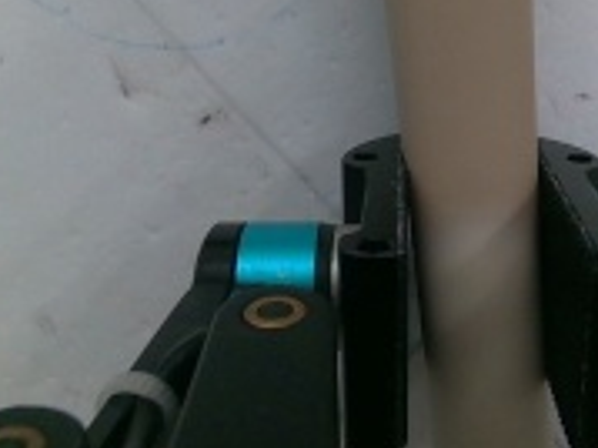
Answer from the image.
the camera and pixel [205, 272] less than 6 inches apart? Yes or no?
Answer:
Yes.
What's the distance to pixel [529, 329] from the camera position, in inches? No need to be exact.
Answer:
3 inches, roughly.
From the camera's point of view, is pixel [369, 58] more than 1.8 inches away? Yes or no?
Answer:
Yes.
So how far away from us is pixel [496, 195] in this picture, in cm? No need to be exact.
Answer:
8 centimetres.
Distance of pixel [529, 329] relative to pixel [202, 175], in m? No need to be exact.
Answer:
Around 0.06 metres, point to point.
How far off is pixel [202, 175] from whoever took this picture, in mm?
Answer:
About 116 millimetres.
